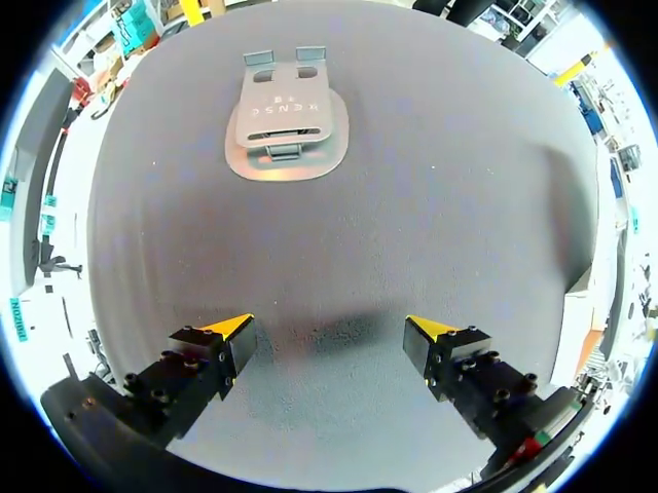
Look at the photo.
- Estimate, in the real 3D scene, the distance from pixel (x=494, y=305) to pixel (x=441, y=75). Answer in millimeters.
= 215
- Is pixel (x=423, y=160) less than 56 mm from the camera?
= no
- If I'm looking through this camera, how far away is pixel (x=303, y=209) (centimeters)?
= 12.4
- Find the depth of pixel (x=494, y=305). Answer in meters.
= 0.128
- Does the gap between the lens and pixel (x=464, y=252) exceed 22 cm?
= no
